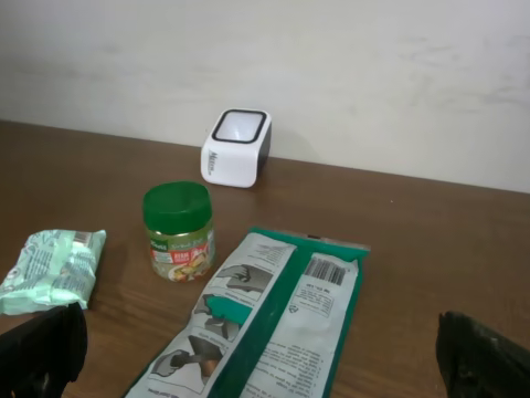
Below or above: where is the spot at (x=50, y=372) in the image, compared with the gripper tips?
In the image, the spot at (x=50, y=372) is below the gripper tips.
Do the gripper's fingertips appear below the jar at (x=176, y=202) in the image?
Yes.
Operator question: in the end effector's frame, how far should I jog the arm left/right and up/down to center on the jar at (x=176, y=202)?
Go 2.9 inches left and 2.9 inches down.
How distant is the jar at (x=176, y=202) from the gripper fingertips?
Around 10.1 inches to the jar.
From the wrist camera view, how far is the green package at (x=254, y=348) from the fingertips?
Estimated at 7.8 inches.
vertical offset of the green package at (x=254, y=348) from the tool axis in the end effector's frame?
It's 5.9 inches down in the gripper's frame.
